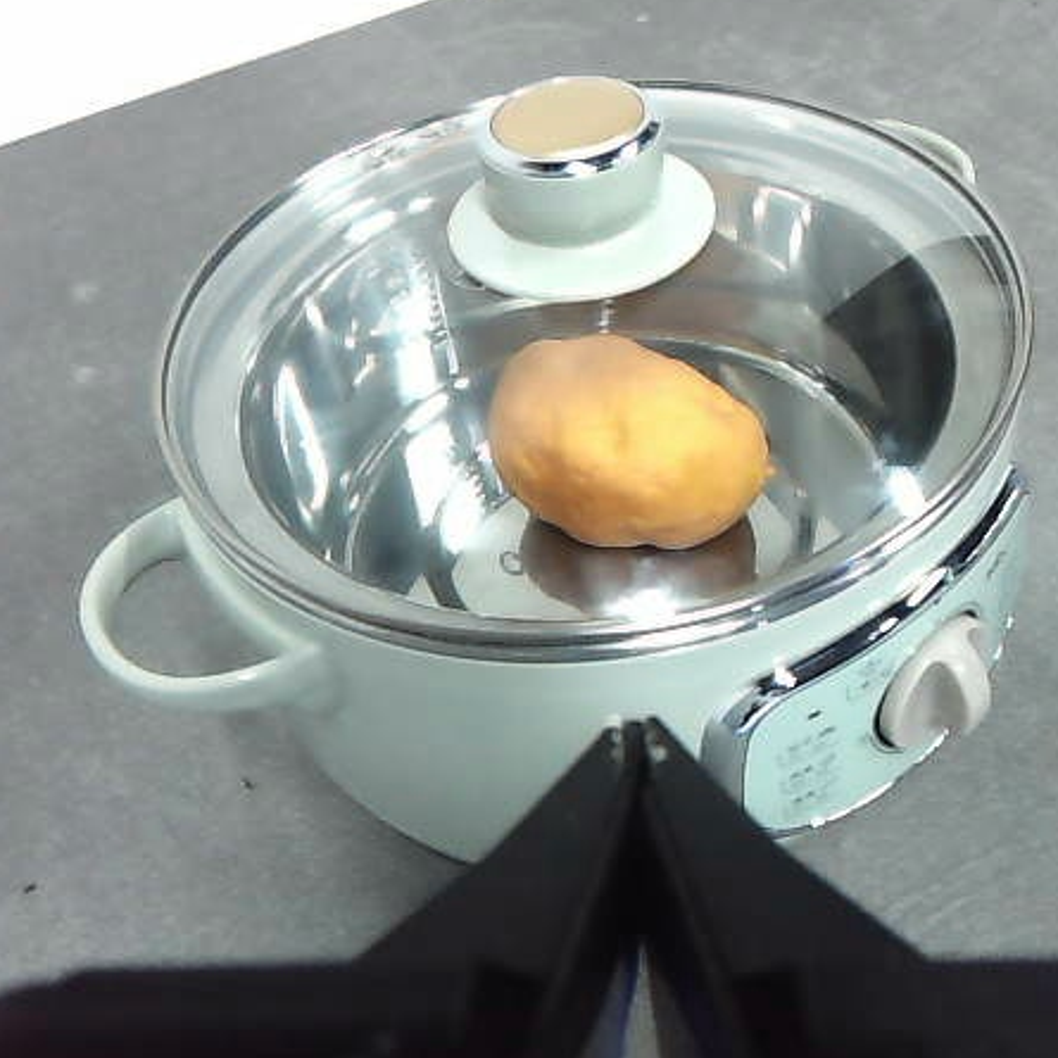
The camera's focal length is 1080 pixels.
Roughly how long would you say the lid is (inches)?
about 8.9 inches

